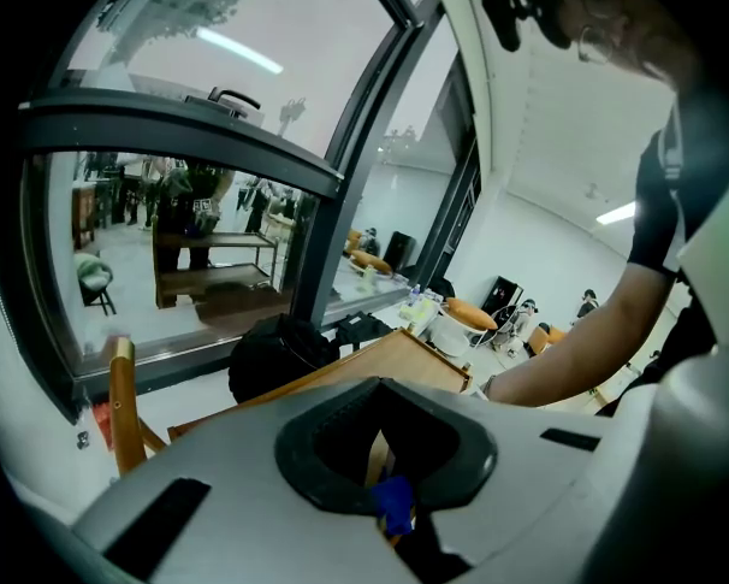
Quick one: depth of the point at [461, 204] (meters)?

Around 1.77 m

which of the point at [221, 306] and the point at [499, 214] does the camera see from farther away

The point at [499, 214]

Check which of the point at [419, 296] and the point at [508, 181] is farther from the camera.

The point at [508, 181]

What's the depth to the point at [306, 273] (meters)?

Around 0.70 m

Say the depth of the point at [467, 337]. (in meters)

Around 1.81 m

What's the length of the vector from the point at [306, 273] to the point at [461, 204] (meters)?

Around 1.93 m

